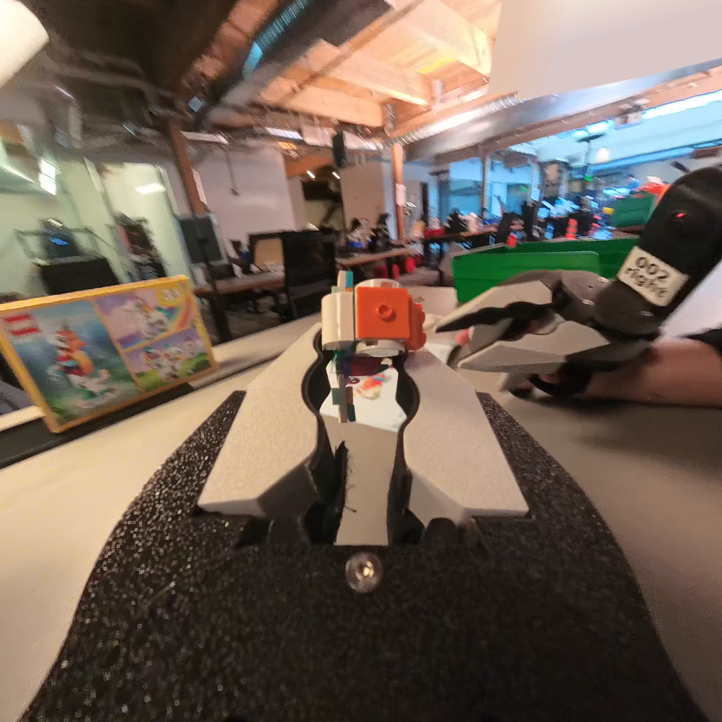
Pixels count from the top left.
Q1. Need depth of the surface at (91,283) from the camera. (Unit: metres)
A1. 2.49 m

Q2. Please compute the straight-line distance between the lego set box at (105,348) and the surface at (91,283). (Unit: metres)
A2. 2.93 m

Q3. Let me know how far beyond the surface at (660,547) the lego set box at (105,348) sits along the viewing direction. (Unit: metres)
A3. 0.20 m

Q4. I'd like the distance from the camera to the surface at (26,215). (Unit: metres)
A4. 4.34 m

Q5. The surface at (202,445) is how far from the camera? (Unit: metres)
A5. 0.08 m

